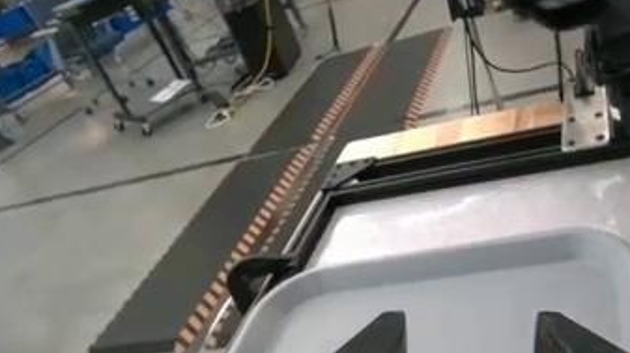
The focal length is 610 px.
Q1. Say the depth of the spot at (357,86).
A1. 11 ft

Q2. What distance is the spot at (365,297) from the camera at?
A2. 2 ft

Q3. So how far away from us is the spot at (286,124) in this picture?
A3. 11 ft

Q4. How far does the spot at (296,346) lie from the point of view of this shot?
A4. 2 ft

